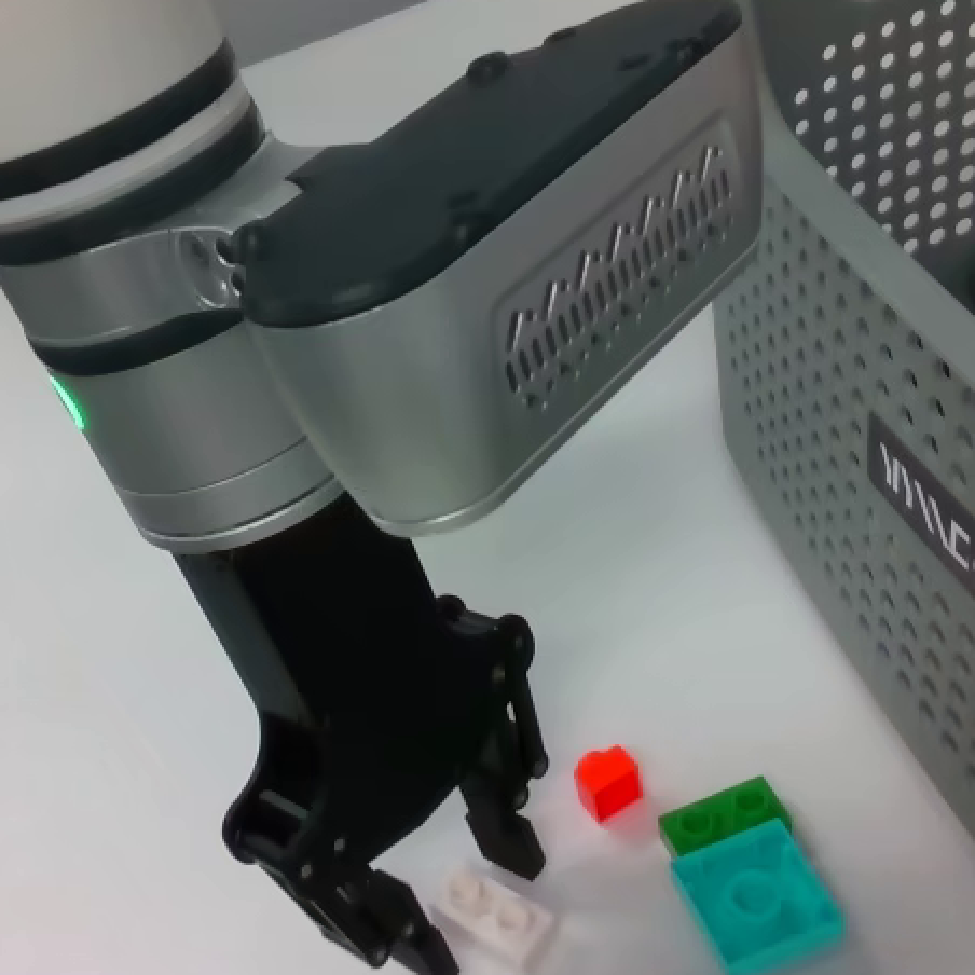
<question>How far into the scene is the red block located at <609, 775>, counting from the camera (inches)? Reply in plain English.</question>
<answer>The camera is separated from the red block located at <609, 775> by 14.3 in.</answer>
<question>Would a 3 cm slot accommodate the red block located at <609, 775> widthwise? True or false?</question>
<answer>True.</answer>
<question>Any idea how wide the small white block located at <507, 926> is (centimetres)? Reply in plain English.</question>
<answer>In reality, the small white block located at <507, 926> is 1.6 cm wide.</answer>
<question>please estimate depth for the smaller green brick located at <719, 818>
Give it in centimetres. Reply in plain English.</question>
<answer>The estimated depth of the smaller green brick located at <719, 818> from the camera is 35.4 cm.</answer>
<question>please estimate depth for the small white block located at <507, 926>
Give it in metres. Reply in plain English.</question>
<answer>The small white block located at <507, 926> lies at roughly 0.355 m from the camera.</answer>
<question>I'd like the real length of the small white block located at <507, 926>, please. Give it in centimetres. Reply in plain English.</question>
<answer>Tip to tip, the small white block located at <507, 926> measures about 3.2 cm.</answer>
